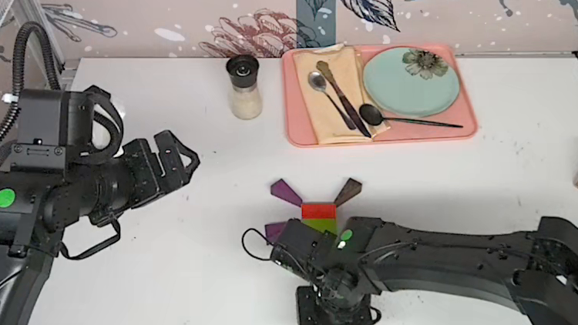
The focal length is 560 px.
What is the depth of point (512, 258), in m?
0.51
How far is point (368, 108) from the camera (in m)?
1.12
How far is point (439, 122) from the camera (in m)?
1.12
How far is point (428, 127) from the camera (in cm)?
112.6
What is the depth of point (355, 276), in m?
0.61
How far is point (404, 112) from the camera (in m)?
1.11
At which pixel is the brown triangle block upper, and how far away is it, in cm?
(352, 187), 99.3 cm
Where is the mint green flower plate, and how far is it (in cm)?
(394, 81), 116.6 cm
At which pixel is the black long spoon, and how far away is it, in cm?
(370, 113), 110.8 cm
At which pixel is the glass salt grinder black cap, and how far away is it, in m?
(246, 104), 1.091 m
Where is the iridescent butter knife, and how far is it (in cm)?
(361, 126), 110.3 cm
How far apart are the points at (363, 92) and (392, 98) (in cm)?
6.1
